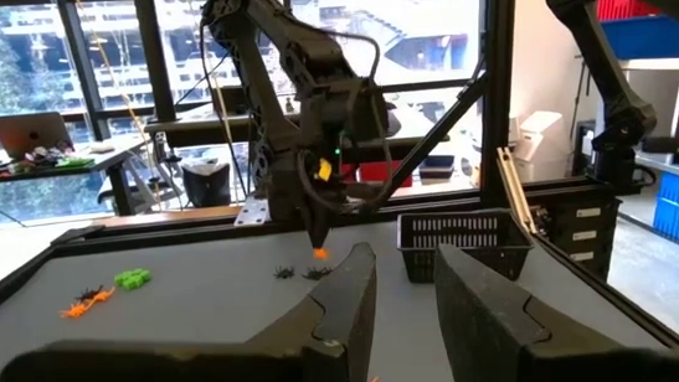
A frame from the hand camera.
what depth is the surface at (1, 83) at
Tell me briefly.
The surface at (1, 83) lies at roughly 2.781 meters from the camera.
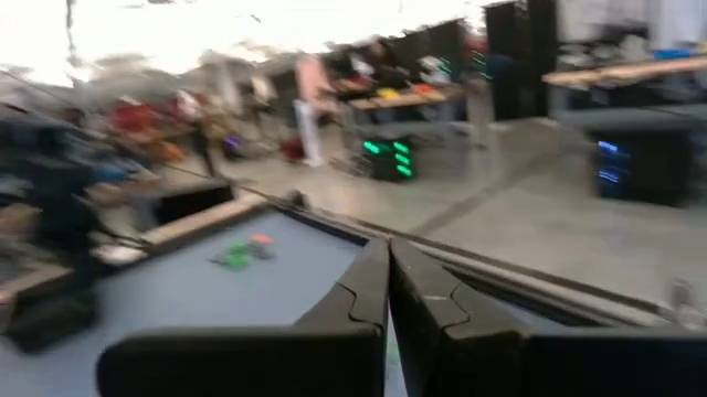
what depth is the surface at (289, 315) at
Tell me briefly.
The surface at (289, 315) lies at roughly 0.423 meters from the camera.
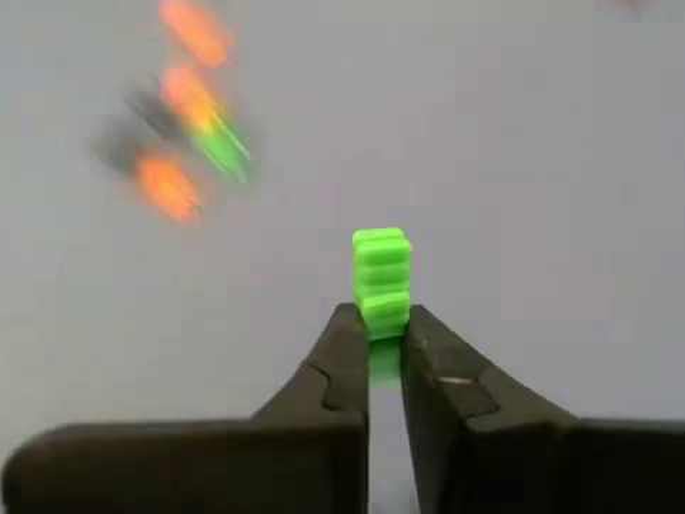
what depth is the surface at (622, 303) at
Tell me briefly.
The surface at (622, 303) lies at roughly 0.197 meters from the camera.
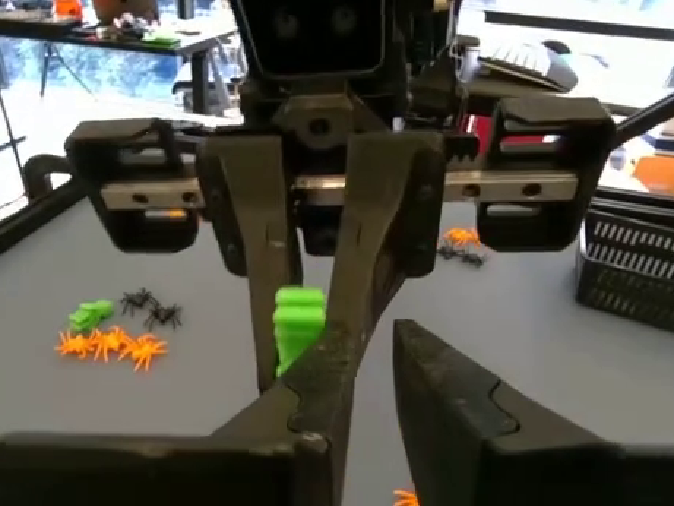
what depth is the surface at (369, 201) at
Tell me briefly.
The surface at (369, 201) lies at roughly 0.138 meters from the camera.
